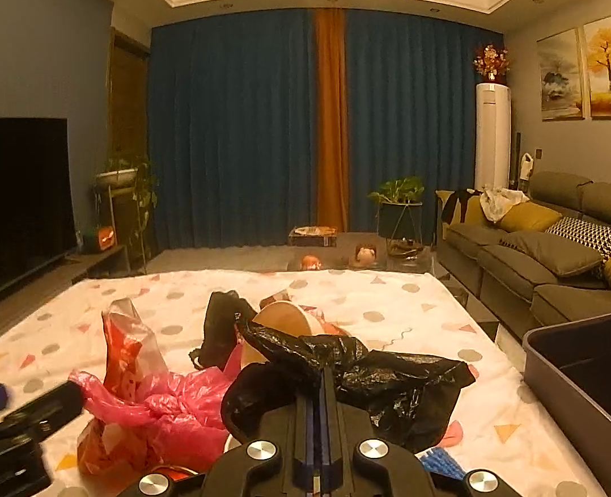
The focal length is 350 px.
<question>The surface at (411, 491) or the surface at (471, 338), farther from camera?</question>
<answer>The surface at (471, 338).</answer>
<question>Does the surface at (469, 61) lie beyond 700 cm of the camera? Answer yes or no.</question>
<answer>No.</answer>
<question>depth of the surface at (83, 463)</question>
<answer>Around 20 cm.</answer>
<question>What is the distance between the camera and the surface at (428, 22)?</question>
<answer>Around 278 cm.</answer>
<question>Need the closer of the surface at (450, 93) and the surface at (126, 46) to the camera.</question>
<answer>The surface at (126, 46).</answer>
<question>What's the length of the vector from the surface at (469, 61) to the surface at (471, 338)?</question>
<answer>Around 344 cm.</answer>
